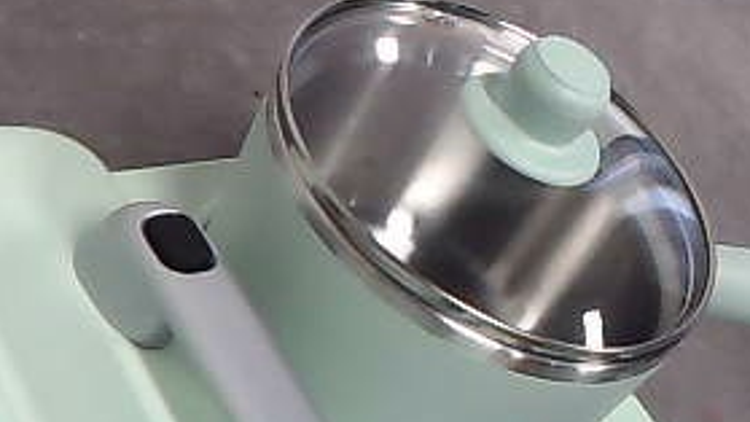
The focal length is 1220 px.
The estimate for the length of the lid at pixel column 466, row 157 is 15 centimetres.
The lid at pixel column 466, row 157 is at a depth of 38 centimetres.
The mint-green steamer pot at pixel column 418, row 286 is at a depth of 34 centimetres.
